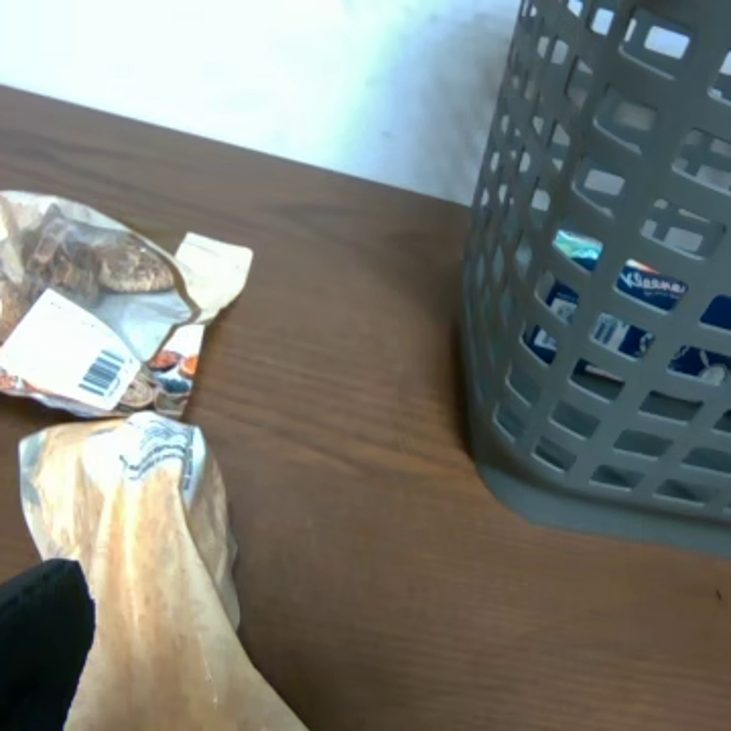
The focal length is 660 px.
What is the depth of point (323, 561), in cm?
27.5
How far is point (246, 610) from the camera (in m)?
0.25
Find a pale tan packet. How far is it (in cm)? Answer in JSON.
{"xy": [124, 490], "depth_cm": 21.5}
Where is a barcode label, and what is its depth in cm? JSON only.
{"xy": [61, 352], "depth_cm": 27.2}
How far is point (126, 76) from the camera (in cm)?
55.1
